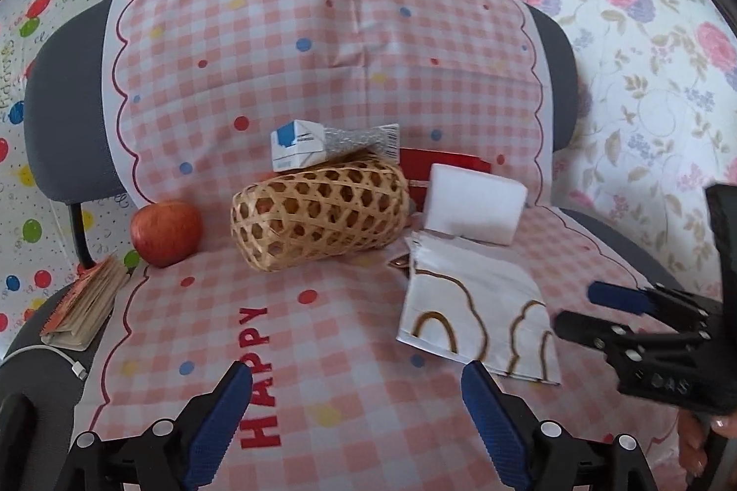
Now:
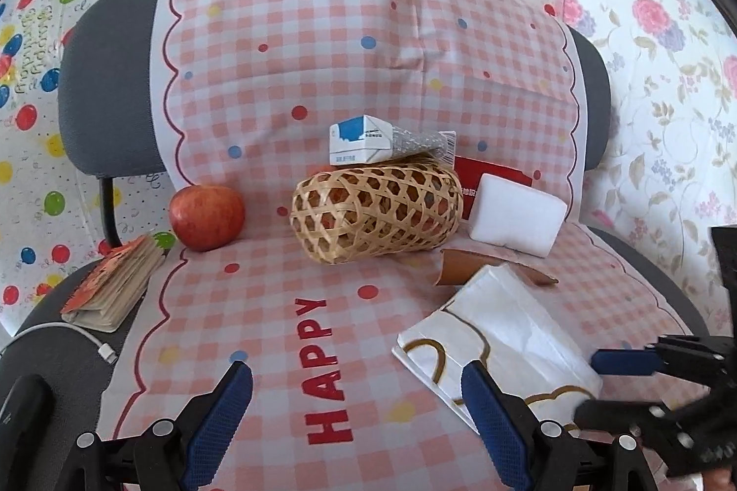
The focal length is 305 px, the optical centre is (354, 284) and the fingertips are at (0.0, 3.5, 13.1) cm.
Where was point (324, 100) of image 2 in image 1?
[264, 107]
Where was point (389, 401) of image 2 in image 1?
[317, 406]
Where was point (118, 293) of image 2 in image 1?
[86, 314]
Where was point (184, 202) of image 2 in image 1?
[142, 221]
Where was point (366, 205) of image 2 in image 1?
[292, 212]
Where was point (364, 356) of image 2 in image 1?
[297, 361]
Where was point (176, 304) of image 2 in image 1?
[137, 320]
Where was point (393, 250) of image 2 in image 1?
[334, 252]
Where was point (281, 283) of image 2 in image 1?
[229, 293]
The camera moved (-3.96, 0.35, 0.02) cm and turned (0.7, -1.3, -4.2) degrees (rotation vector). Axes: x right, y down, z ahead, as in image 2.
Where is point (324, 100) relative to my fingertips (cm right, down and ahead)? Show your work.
In image 1: (264, 107)
Lens distortion: too large to triangulate
Estimated depth ≈ 25.2 cm
Right of the camera ≈ -2.9 cm
Down from the camera ≈ -17.7 cm
Offset = (right, down, depth) − fingertips = (-2.9, -17.7, 25.2) − (0.0, 3.5, 13.1) = (-2.9, -21.2, 12.1) cm
If I closed now, would that point be between the fingertips? no
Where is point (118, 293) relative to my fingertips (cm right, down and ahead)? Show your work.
In image 1: (86, 314)
Lens distortion: too large to triangulate
Estimated depth ≈ 19.3 cm
Right of the camera ≈ -19.3 cm
Down from the camera ≈ 0.7 cm
Offset = (right, down, depth) − fingertips = (-19.3, 0.7, 19.3) − (0.0, 3.5, 13.1) = (-19.3, -2.8, 6.2) cm
If I closed now, would that point be between the fingertips? no
